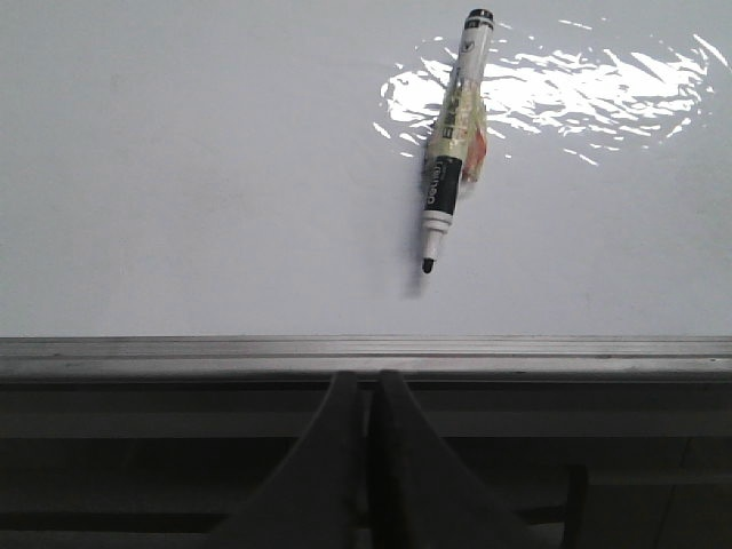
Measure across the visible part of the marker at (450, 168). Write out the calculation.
Real span ≈ 12.8 cm
Endpoints: (422, 266), (492, 25)
Apparent span = √((492 - 422)² + (266 - 25)²) = 251 px
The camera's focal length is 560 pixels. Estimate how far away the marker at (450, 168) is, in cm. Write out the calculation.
Distance = focal length · real span / apparent span = 560 · 12.8 / 251 = 28.6 cm
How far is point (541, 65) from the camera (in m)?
0.31
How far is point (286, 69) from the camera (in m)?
0.31
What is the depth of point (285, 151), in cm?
29.5
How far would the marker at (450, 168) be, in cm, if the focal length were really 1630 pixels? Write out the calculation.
Distance = focal length · real span / apparent span = 1630 · 12.8 / 251 = 83.1 cm
